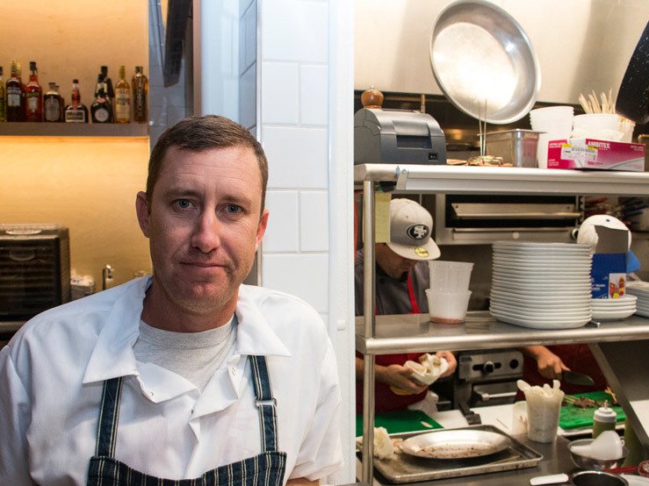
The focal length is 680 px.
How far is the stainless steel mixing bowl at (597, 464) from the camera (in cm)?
223.8
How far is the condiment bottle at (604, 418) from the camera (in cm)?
245.3
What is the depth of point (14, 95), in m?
3.98
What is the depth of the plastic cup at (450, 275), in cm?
214.3
